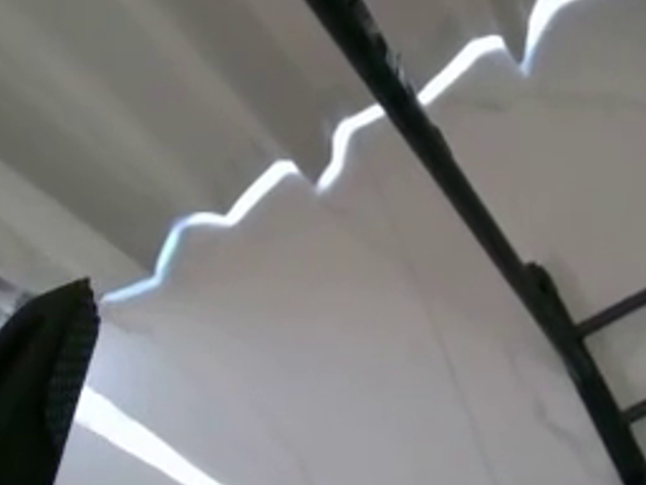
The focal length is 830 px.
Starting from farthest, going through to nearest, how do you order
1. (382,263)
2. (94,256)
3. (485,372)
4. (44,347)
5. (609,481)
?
(94,256), (382,263), (485,372), (609,481), (44,347)

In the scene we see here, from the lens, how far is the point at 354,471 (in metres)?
1.178

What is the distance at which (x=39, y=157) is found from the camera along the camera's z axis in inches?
55.78

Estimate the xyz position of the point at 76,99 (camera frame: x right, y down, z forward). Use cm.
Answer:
(-40.1, -23.0, 138.1)

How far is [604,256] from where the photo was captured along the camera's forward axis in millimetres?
1174

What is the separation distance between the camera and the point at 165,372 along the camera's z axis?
1.472 m

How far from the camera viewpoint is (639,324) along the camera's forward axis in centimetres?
108.8

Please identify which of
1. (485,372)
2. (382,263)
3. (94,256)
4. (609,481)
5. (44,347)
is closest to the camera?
(44,347)

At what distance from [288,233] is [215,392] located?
320mm

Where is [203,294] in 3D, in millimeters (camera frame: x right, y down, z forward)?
(-221, 99, 1530)

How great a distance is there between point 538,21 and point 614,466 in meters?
0.815

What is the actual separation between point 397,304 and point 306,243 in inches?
9.44

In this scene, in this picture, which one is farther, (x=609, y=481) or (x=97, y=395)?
(x=97, y=395)

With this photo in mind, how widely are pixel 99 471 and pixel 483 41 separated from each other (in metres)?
1.011

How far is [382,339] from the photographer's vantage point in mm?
1282

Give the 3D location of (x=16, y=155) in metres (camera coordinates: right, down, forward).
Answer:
(-0.508, -0.142, 1.393)

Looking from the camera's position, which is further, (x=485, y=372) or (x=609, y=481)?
(x=485, y=372)

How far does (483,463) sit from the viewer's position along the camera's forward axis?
108.6 centimetres

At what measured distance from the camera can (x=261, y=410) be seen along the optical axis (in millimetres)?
1321

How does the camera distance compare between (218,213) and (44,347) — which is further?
(218,213)

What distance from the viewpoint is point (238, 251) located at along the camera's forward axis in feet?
5.077

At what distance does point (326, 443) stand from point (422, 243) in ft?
1.186

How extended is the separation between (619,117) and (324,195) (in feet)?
1.721
